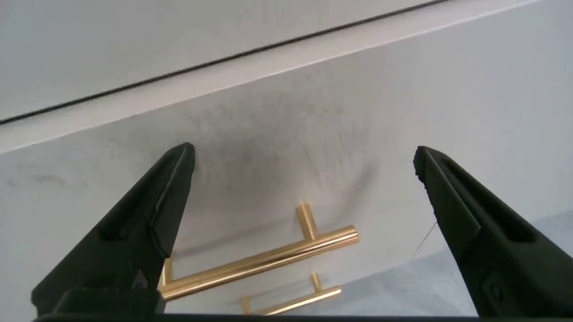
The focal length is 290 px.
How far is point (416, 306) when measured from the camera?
528mm

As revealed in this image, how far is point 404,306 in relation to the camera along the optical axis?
53.1cm
